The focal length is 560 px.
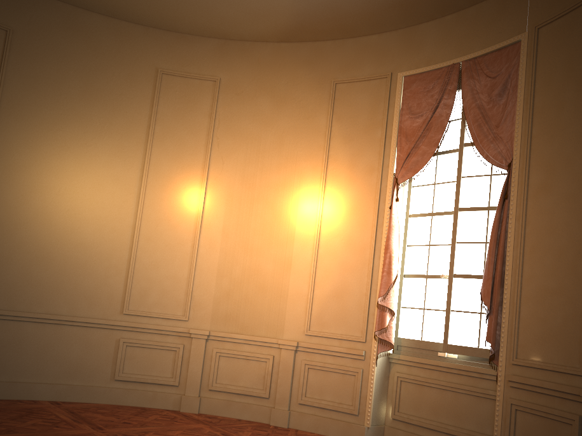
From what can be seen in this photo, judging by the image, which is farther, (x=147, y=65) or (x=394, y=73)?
(x=147, y=65)

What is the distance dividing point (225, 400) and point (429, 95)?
381 centimetres

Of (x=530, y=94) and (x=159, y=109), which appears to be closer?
(x=530, y=94)

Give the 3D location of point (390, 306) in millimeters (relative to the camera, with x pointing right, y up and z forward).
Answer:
(965, -851, 5387)

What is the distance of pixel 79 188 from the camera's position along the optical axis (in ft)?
20.5

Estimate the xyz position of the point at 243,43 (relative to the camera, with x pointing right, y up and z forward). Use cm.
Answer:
(-55, 203, 674)

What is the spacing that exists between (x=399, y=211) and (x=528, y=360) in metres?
2.11

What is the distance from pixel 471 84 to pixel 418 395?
298cm

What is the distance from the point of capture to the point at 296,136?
20.9ft

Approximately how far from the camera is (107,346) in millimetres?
6094

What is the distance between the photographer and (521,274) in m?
4.39

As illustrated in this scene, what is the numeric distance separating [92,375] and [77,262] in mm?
1233

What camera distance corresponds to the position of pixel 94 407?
5762 millimetres

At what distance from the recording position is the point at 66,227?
6.14m

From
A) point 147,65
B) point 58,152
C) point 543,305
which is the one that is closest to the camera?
point 543,305

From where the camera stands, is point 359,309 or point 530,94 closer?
point 530,94

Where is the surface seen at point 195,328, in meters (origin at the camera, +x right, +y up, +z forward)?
(-1.05, -1.22, 6.19)

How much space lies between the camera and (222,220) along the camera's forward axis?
6.38 metres

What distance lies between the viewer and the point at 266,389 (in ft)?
19.3

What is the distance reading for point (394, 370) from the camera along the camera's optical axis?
18.2ft

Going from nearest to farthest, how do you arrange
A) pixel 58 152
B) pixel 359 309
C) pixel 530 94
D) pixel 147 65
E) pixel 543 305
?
pixel 543 305, pixel 530 94, pixel 359 309, pixel 58 152, pixel 147 65

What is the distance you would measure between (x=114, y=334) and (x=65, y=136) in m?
2.21

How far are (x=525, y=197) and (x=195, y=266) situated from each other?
3537 mm
